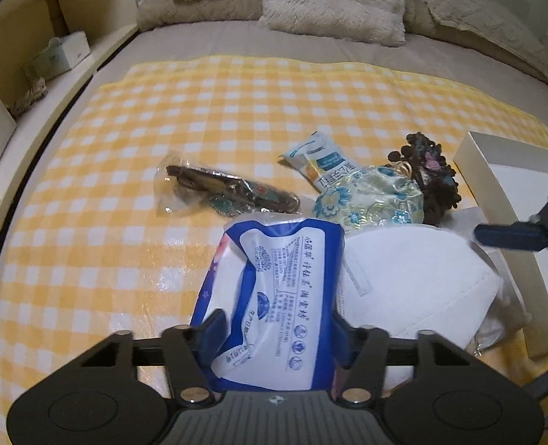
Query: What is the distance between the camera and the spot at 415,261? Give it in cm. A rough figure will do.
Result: I'd say 17 cm.
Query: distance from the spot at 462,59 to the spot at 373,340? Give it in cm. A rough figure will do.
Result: Close to 86 cm.
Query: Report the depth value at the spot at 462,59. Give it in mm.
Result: About 545 mm.
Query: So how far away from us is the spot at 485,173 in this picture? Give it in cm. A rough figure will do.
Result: Close to 24 cm.
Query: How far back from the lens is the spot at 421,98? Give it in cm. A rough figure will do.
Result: Roughly 39 cm from the viewpoint.
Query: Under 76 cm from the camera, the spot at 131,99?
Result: yes
